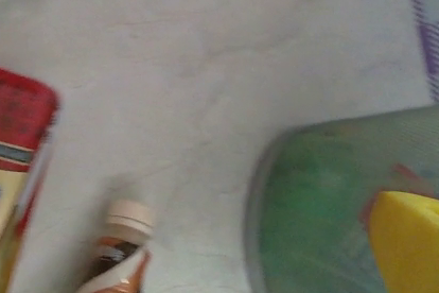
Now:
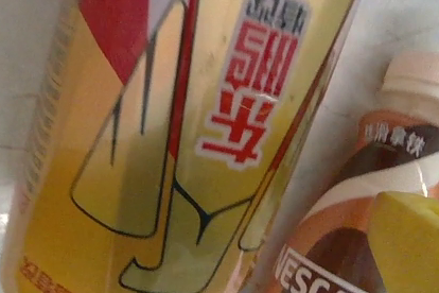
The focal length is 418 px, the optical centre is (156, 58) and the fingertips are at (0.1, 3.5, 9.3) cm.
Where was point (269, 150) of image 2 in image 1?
out of view
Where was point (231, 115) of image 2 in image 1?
out of view
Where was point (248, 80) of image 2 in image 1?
out of view
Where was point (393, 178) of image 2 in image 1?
[105, 277]
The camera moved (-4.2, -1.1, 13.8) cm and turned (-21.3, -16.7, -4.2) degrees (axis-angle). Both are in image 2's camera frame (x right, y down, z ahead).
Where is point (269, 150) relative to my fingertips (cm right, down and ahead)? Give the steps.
Same point in image 1: out of view, so can't triangulate
Depth ≈ 8.4 cm
Right of the camera = (x - centre x) × depth / focal length = (269 - 156) × 8.4 / 418 = 2.3 cm
Down from the camera = (y - centre y) × depth / focal length = (150 - 58) × 8.4 / 418 = 1.8 cm
From the fingertips = (right, down, depth) - fingertips = (2.3, 1.8, 8.4) - (0.1, 3.5, 9.3) = (2.2, -1.7, -0.9) cm
Between the fingers? no
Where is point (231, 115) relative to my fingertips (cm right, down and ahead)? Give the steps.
Same point in image 1: out of view, so can't triangulate
Depth ≈ 7.9 cm
Right of the camera = (x - centre x) × depth / focal length = (231 - 156) × 7.9 / 418 = 1.4 cm
Down from the camera = (y - centre y) × depth / focal length = (115 - 58) × 7.9 / 418 = 1.1 cm
From the fingertips = (right, down, depth) - fingertips = (1.4, 1.1, 7.9) - (0.1, 3.5, 9.3) = (1.3, -2.4, -1.4) cm
Between the fingers? no
